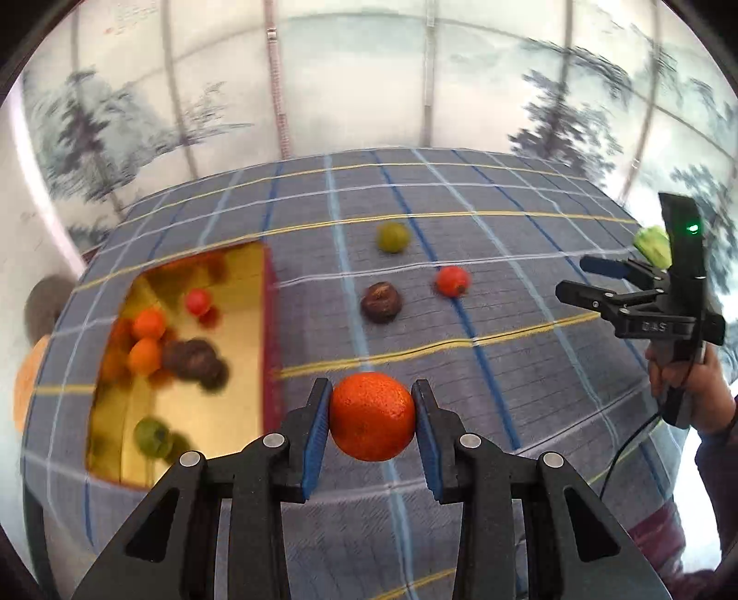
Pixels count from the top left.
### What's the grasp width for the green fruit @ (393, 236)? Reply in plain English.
Maybe 3.9 cm.

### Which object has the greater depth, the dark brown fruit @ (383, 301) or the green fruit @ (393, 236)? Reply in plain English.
It's the green fruit.

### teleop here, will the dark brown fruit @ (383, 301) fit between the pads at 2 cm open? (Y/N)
N

